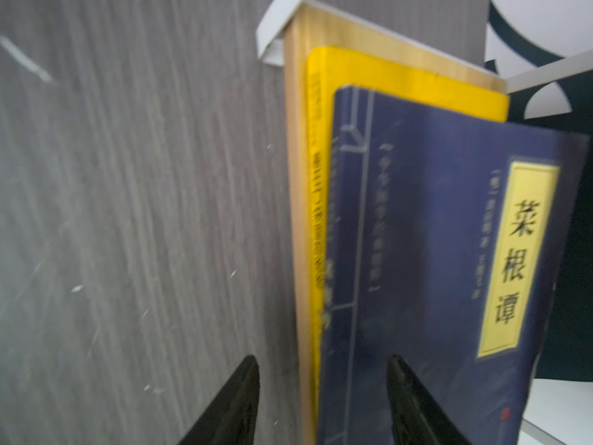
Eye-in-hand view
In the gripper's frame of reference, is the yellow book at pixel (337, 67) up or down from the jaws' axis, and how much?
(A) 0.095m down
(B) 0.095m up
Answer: B
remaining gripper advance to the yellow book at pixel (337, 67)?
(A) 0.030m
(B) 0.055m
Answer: B
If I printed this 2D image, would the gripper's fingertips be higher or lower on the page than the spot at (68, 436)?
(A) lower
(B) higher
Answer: B
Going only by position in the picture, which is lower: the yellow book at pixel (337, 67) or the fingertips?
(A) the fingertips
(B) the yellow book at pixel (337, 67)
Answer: A
